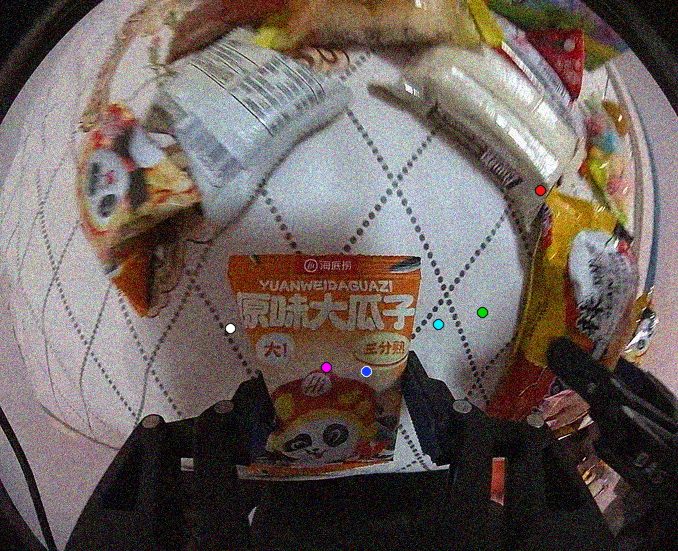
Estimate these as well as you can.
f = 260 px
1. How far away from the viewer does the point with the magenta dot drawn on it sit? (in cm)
8.5 centimeters
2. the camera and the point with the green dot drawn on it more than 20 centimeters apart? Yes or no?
no
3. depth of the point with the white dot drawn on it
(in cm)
10.4 centimeters
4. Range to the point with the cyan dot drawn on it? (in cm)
11.0 centimeters
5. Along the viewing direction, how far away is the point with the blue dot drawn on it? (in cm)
8.7 centimeters
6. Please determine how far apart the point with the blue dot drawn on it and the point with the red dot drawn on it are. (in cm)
11.1 centimeters
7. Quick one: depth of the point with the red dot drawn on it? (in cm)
8.8 centimeters
